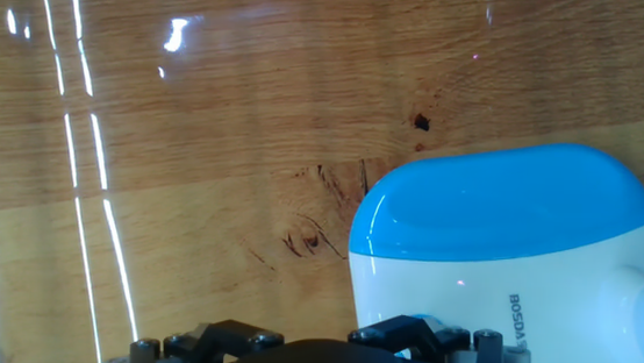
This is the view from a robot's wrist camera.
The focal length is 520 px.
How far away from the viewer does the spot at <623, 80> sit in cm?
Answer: 28.9 cm.
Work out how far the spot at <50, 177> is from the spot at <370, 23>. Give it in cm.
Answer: 19.7 cm.
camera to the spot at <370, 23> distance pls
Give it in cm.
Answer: 29.4 cm.
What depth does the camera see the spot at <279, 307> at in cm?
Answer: 28.8 cm.
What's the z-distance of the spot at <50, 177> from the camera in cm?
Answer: 29.2 cm.
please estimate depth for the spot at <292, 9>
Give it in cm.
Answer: 29.5 cm.
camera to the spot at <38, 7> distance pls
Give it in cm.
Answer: 29.7 cm.
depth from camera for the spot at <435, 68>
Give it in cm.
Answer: 29.2 cm.
